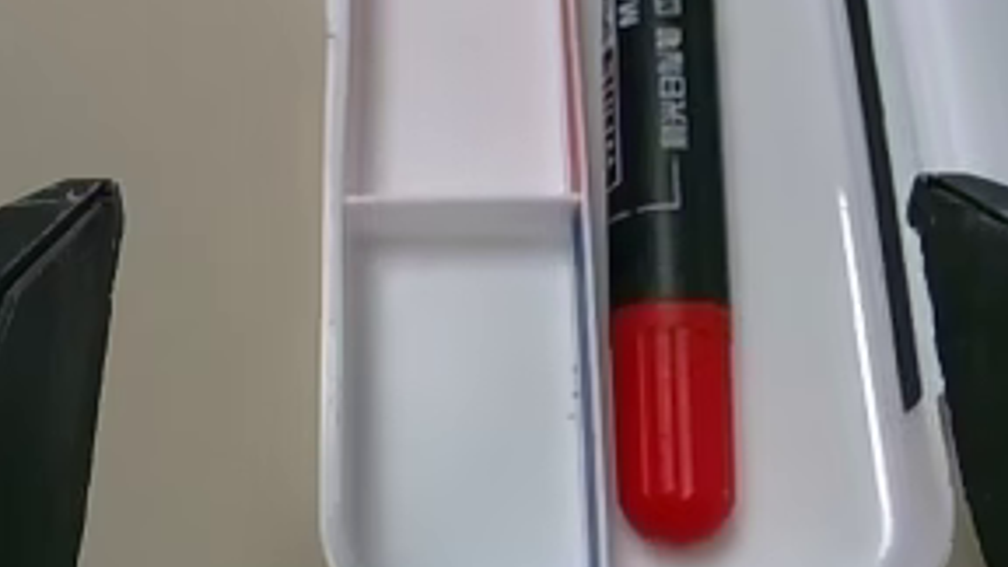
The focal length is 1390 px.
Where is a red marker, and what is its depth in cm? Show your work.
Location: (663, 222)
Edges: (605, 164), (724, 160)
Apparent size = √((724 - 605)² + (164 - 160)²) = 119 px
Real size ≈ 1.8 cm
Depth = focal length · real size / apparent size = 1390 · 1.8 / 119 = 21.0 cm
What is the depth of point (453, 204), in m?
0.212
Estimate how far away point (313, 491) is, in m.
0.201
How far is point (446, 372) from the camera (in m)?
0.206
